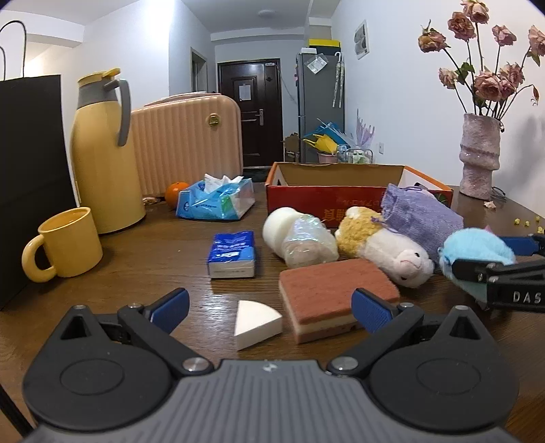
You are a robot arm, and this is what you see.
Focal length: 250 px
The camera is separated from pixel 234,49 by 385.3 cm.
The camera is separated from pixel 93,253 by 30.7 cm.
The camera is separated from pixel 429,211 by 26.2 cm.
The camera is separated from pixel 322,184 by 59.7 cm.
